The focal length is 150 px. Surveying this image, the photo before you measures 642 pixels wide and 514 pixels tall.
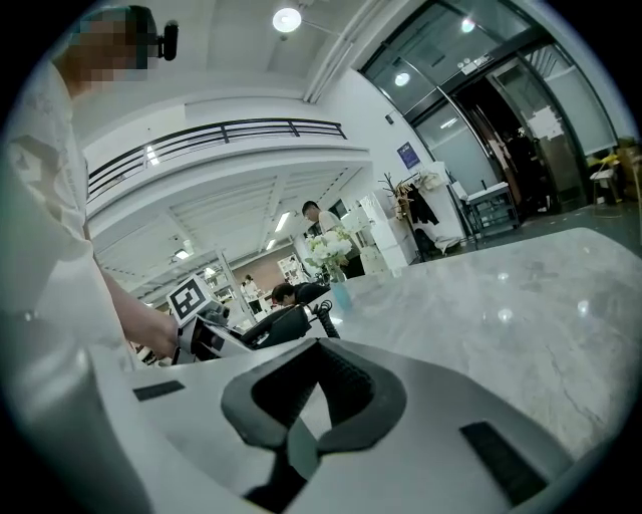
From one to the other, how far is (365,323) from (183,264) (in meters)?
1.849

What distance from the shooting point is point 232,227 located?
3.079 m

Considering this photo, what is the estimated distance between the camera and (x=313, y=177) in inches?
113.65

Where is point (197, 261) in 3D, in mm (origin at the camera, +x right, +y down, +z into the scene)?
(-1418, 36, 1447)

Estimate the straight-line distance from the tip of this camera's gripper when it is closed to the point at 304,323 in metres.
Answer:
0.133

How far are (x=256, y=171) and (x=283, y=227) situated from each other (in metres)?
2.289

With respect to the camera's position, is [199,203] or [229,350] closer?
[229,350]

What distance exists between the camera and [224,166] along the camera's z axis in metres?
1.471

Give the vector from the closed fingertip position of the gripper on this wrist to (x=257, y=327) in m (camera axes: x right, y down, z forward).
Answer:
(-0.096, 0.058, 0.114)

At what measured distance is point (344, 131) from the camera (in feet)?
9.110

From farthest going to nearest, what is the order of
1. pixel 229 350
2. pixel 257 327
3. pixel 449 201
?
1. pixel 449 201
2. pixel 257 327
3. pixel 229 350

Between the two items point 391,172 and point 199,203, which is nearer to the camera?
point 199,203

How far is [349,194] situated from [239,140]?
2526 mm

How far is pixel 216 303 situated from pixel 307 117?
378.6 cm

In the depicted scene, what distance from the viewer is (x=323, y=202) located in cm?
402.5

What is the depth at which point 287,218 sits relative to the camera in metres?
3.662

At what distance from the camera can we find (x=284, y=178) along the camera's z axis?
230.5 cm

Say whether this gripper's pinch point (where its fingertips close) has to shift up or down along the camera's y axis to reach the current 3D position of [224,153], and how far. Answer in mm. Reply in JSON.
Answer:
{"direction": "up", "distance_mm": 1302}

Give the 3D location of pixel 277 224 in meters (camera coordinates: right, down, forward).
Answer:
(-1.129, -0.873, 3.755)

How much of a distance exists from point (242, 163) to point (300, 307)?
207.1cm

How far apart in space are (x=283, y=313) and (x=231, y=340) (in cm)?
8.9

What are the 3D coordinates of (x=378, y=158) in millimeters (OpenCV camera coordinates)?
(1117, -1955, 2536)

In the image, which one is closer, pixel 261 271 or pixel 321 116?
pixel 321 116

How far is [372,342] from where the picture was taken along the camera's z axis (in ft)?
0.987

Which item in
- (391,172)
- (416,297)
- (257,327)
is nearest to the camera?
(257,327)

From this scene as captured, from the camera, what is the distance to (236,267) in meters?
3.685

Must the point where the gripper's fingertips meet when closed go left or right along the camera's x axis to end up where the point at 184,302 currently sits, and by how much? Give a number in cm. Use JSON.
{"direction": "left", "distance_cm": 20.4}
